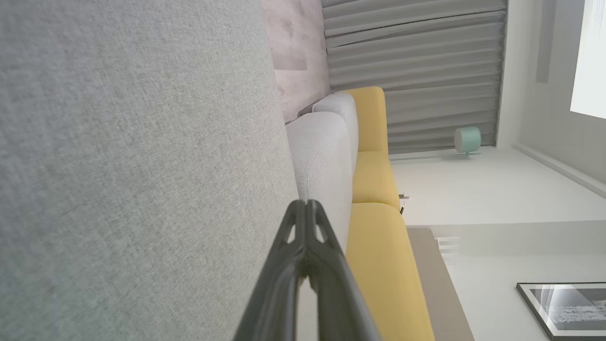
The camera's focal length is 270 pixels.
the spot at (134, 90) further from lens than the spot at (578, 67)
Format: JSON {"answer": false}
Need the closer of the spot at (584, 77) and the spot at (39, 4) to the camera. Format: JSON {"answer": "spot at (39, 4)"}
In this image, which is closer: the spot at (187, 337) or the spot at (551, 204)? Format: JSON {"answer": "spot at (187, 337)"}
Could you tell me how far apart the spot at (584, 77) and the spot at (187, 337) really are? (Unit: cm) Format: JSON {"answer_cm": 343.9}
